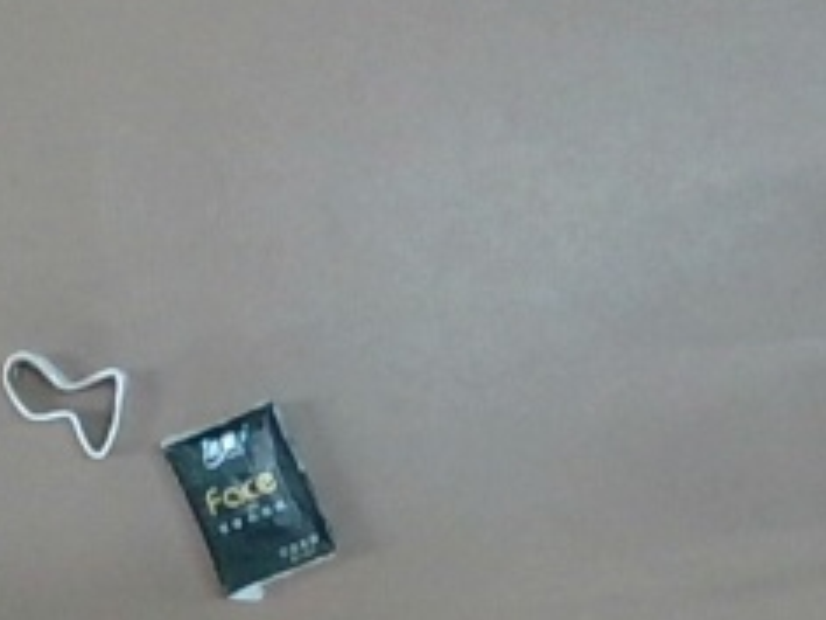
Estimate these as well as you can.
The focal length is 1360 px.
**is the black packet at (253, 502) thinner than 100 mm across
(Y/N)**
Y

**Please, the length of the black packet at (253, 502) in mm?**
The maximum extent of the black packet at (253, 502) is roughly 72 mm.

